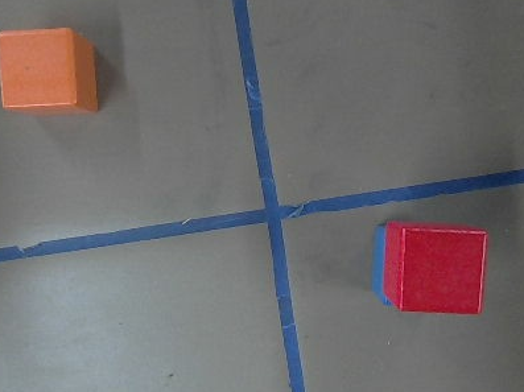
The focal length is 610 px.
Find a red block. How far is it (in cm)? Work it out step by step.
Pixel: (433, 269)
Endpoints: (384, 265), (484, 270)
Size in the image = sqrt((484 - 384)^2 + (270 - 265)^2) = 100 px
Physical size ≈ 6.0 cm
Depth = focal length * physical size / size in the image = 610 * 6.0 / 100 = 36.6 cm
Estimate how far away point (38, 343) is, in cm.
46.0
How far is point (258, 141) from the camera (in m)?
0.437
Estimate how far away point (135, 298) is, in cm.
45.4
